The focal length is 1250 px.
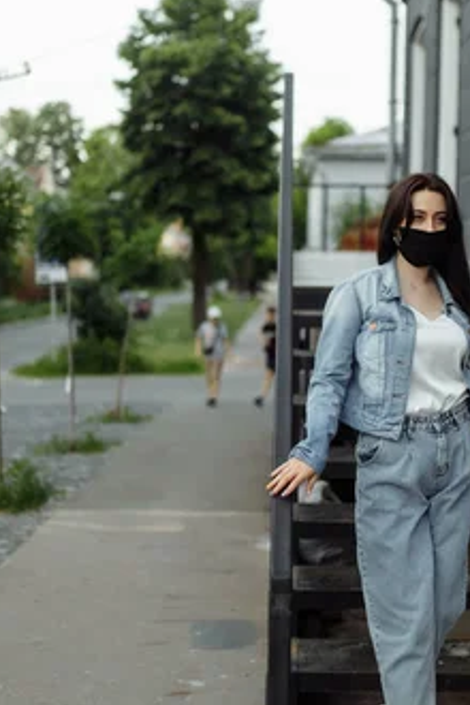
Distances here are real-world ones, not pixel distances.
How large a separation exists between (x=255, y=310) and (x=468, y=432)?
60535mm

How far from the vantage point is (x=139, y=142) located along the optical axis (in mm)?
34357

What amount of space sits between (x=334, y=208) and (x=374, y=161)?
46.7 ft

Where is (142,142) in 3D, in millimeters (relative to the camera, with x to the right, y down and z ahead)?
(-2560, -5797, 34354)

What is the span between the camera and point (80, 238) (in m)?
19.5

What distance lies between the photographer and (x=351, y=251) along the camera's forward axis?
17274 millimetres

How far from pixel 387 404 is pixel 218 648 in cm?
358

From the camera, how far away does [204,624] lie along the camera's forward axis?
7.36 meters

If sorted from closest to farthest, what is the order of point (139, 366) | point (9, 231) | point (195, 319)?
point (9, 231)
point (139, 366)
point (195, 319)

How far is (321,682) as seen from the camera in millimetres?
4286

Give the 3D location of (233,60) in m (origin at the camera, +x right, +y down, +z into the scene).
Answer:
(-0.03, -7.92, 33.67)

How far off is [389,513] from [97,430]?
14.1 meters

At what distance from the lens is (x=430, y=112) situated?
48.7 ft

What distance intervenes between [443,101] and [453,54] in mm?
559

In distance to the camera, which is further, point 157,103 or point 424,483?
point 157,103

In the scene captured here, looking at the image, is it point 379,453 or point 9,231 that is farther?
point 9,231

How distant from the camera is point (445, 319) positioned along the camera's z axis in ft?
12.3

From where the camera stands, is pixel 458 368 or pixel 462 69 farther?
pixel 462 69

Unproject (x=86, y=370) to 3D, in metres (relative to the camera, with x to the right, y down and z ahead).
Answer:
(-3.37, 0.40, 28.65)

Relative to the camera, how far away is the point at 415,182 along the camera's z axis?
12.2ft

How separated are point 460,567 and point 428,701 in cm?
40

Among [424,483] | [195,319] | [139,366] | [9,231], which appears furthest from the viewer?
[195,319]

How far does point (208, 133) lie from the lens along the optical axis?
3404cm
